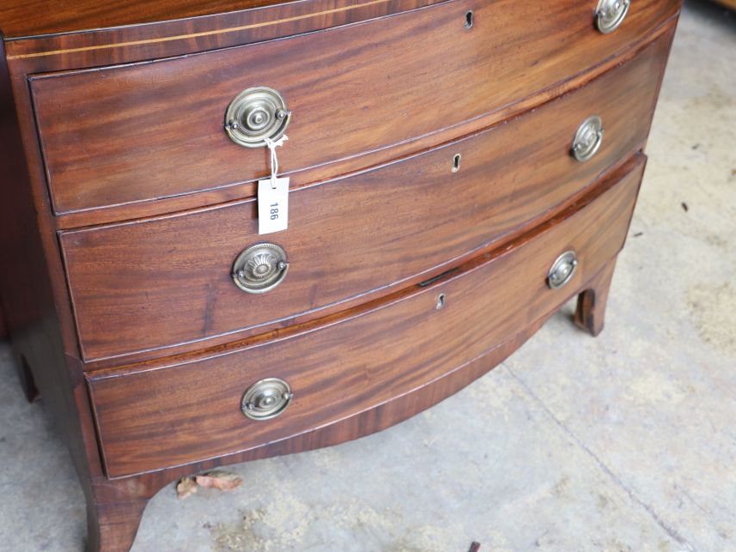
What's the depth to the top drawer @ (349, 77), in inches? approx. 66.9 inches
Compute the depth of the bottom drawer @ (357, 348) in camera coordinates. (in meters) approx. 1.963 meters
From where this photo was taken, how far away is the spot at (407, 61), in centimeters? approx. 173.1 centimeters
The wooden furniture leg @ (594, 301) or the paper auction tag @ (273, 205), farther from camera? the wooden furniture leg
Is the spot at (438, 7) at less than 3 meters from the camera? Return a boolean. true
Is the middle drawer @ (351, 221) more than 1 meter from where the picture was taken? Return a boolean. true
